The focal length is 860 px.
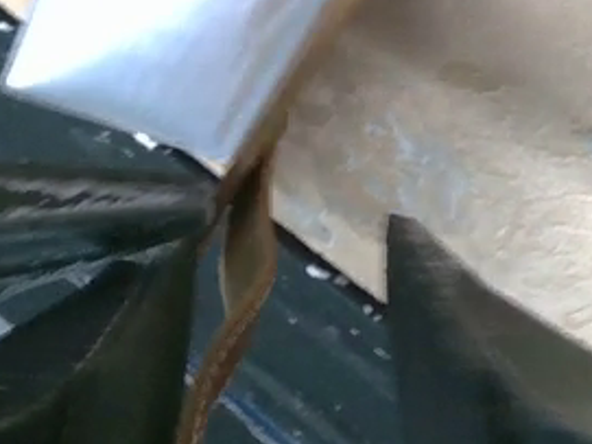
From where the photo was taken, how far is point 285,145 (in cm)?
22.5

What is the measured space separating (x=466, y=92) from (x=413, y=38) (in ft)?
0.056

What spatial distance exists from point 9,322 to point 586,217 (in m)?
0.220

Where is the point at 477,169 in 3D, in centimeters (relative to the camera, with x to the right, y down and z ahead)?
(4.2, -1.2, 19.8)

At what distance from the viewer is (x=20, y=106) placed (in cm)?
27.3

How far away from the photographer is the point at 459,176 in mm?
201

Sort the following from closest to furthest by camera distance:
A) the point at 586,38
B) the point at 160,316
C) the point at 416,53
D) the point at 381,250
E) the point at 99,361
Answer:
1. the point at 99,361
2. the point at 160,316
3. the point at 586,38
4. the point at 416,53
5. the point at 381,250

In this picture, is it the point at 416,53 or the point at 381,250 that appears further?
the point at 381,250

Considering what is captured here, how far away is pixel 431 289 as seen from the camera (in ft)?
0.353

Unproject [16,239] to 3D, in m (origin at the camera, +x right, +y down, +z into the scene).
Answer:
(-0.031, 0.002, 0.097)

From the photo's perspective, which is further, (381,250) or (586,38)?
(381,250)

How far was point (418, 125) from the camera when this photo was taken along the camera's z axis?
0.201m

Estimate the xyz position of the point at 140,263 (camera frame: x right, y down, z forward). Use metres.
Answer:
(-0.021, 0.005, 0.119)

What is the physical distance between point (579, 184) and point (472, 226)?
0.094ft

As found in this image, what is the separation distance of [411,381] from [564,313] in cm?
10.0

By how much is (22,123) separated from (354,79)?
125 mm

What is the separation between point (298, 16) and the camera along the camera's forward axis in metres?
0.191

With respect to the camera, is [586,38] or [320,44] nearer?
[586,38]

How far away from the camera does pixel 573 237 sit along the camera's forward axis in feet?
0.630

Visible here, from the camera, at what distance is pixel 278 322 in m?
0.249

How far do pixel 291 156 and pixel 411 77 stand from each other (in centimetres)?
4.3

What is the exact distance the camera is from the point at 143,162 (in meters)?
0.254

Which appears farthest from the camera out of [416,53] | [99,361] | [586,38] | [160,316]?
[416,53]
